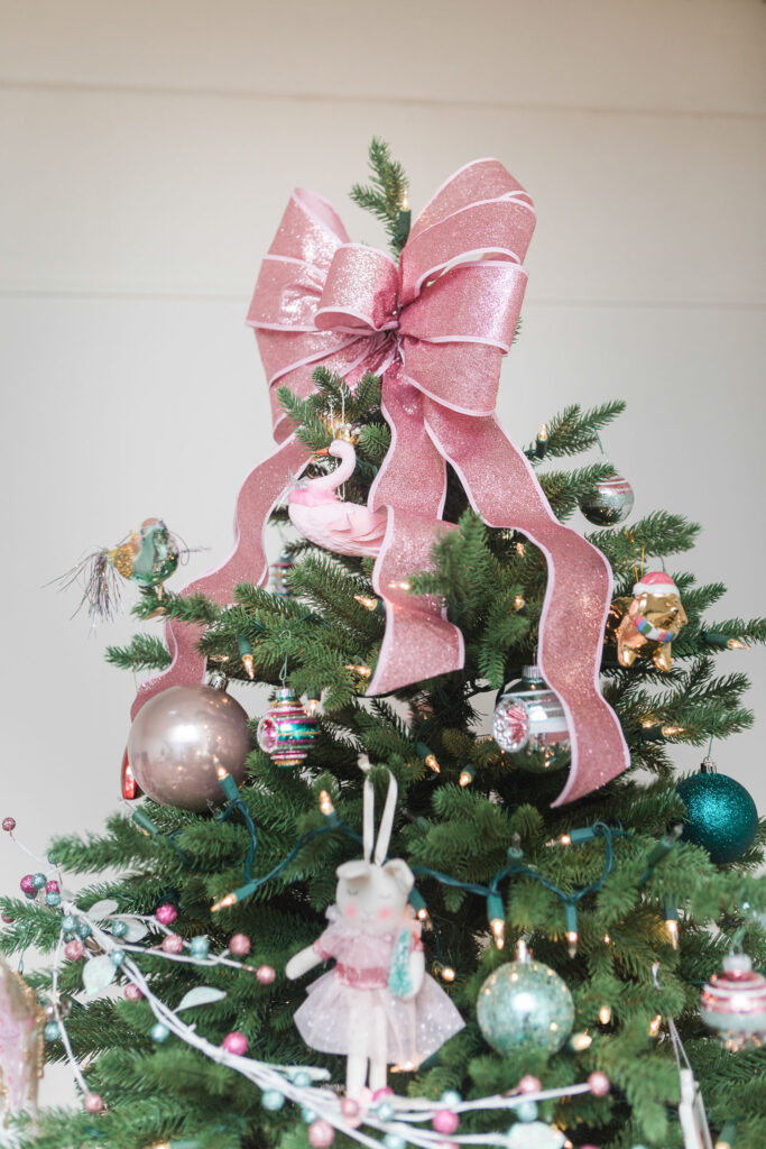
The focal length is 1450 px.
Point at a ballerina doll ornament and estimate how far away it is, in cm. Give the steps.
Pixel: (372, 970)
Opposite edges: (368, 781), (375, 1090)
Span in the image = sqrt((375 - 368)**2 + (1090 - 781)**2) = 309 px
Real span ~ 23.9 cm
Distance = focal length * real span / span in the image = 1450 * 23.9 / 309 = 112.2 cm
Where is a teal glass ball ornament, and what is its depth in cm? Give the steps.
Pixel: (525, 1008)
Opposite edges: (479, 993), (573, 1022)
Span in the image = sqrt((573 - 479)**2 + (1022 - 993)**2) = 98 px
Real span ~ 7.4 cm
Distance = focal length * real span / span in the image = 1450 * 7.4 / 98 = 109.5 cm
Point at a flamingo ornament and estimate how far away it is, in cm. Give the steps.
Pixel: (335, 513)
Opposite edges: (317, 451), (354, 554)
Span in the image = sqrt((354 - 317)**2 + (554 - 451)**2) = 109 px
Real span ~ 9.7 cm
Distance = focal length * real span / span in the image = 1450 * 9.7 / 109 = 129.0 cm
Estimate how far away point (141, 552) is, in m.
1.319
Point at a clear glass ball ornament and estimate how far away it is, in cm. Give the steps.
Pixel: (532, 724)
Opposite edges: (524, 668), (546, 770)
Span in the image = sqrt((546 - 524)**2 + (770 - 668)**2) = 104 px
Real span ~ 8.6 cm
Distance = focal length * real span / span in the image = 1450 * 8.6 / 104 = 119.9 cm
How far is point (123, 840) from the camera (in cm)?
120.9
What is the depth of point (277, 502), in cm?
139.3
